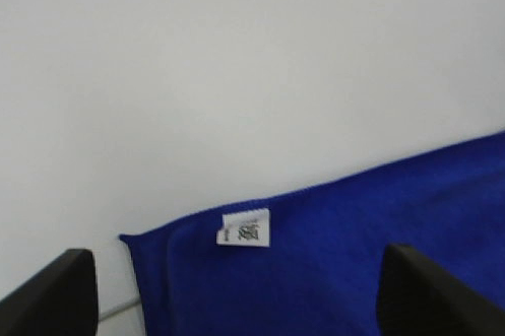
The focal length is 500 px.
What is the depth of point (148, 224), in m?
0.286
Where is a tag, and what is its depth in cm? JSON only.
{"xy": [246, 228], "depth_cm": 28.5}
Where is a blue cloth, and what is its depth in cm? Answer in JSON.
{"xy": [260, 331], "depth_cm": 25.6}
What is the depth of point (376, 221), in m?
0.292
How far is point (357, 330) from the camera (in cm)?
25.6
